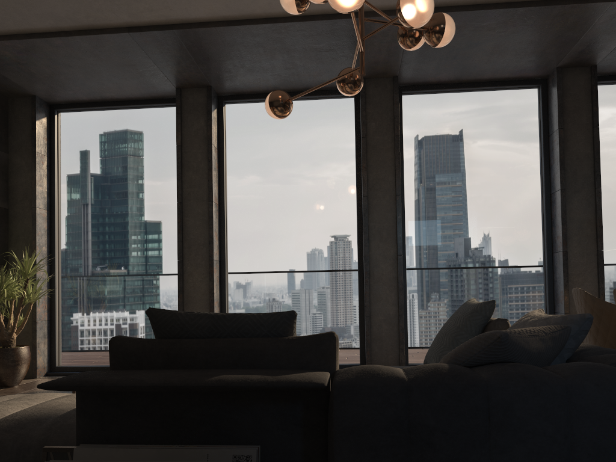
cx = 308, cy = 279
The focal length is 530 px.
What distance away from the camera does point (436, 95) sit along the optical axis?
559 cm

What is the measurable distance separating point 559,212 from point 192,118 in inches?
150

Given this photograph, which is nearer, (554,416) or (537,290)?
(554,416)

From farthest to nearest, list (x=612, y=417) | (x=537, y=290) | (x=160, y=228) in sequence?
(x=160, y=228), (x=537, y=290), (x=612, y=417)

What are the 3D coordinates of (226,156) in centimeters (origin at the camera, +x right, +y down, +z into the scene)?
(-89, -134, 577)

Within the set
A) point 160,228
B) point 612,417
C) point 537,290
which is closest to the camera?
point 612,417

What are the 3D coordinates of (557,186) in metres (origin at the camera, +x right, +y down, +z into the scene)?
(2.46, -0.91, 5.22)

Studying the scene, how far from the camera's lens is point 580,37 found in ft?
15.1

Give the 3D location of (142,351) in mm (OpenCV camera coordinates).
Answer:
(-549, 237, 1766)

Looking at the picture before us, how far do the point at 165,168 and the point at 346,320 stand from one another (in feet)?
8.48

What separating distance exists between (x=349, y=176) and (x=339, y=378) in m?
4.36

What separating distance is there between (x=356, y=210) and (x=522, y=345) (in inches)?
161

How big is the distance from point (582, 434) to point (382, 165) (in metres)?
4.24

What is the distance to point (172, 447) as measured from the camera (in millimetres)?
1613

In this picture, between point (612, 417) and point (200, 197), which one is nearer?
point (612, 417)

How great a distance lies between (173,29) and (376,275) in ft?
9.37

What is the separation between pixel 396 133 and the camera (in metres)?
5.31

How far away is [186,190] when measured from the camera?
18.1 ft

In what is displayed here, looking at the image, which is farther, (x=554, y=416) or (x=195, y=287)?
(x=195, y=287)

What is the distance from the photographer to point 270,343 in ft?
5.69

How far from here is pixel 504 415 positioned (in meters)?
1.42

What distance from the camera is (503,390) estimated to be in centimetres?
144

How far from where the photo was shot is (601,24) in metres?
4.39
